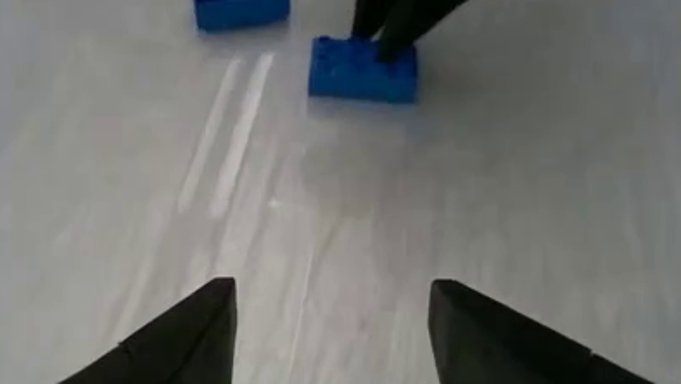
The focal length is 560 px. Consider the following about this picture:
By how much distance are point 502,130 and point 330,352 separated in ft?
0.57

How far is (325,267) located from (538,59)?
0.21 meters

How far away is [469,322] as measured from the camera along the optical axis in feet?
0.29

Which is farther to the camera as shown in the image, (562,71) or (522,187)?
(562,71)

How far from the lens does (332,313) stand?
266mm

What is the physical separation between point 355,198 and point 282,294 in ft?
0.23

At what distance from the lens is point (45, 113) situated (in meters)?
0.32

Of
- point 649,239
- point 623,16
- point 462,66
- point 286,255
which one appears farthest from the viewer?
point 623,16

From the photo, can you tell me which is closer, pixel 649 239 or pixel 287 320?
pixel 287 320

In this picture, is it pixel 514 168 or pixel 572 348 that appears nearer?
pixel 572 348

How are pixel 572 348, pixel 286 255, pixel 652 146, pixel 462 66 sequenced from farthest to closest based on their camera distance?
pixel 462 66
pixel 652 146
pixel 286 255
pixel 572 348

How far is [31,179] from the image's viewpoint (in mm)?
294

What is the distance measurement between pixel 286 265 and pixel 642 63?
0.28 meters

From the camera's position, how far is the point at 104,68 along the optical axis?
0.35m

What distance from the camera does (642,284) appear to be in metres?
0.29

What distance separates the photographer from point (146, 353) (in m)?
0.07

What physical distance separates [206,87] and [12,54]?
137 millimetres

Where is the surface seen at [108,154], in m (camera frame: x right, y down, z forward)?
(-0.135, -0.022, 0.310)

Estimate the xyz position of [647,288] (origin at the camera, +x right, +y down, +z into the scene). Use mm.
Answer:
(148, 47, 293)

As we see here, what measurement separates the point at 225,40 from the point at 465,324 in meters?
0.33

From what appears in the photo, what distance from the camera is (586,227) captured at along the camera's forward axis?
311 mm

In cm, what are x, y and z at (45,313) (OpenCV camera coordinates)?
(-14.1, 5.8, 24.9)

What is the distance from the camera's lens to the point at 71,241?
27.4 centimetres
